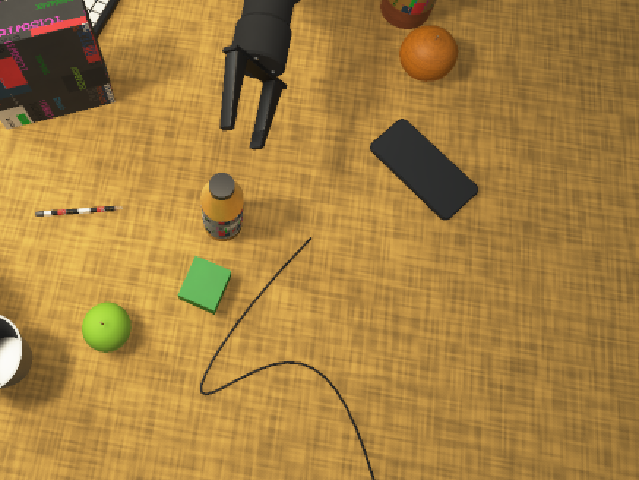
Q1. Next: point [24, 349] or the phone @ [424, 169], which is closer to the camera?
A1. Point [24, 349]

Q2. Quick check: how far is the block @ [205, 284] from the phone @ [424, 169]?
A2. About 13.6 in

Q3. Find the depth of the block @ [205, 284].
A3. About 33.3 in

